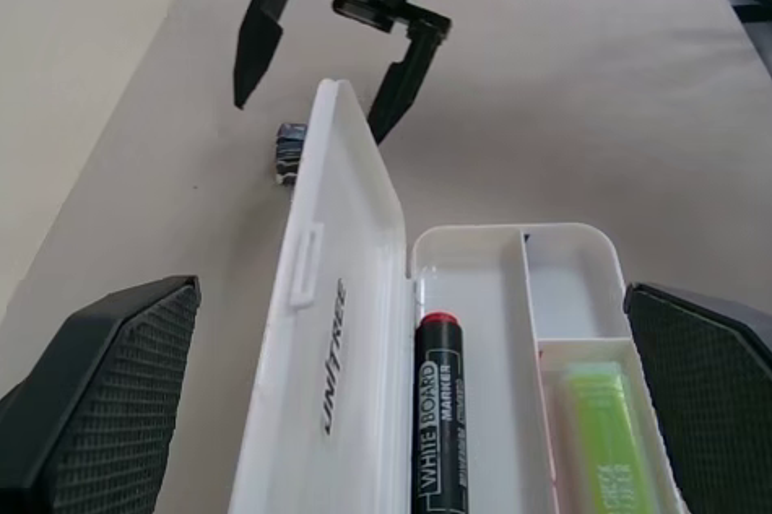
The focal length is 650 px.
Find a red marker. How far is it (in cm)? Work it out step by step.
Position in the image: (441, 439)
Edges: (413, 478), (467, 477)
Size in pixels = sqrt((467 - 413)**2 + (478 - 477)**2) = 54 px
Real size ~ 1.7 cm
Distance = focal length * real size / size in pixels = 650 * 1.7 / 54 = 20.5 cm
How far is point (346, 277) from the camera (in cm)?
21.3
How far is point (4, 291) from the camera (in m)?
0.302
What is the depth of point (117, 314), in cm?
7.8
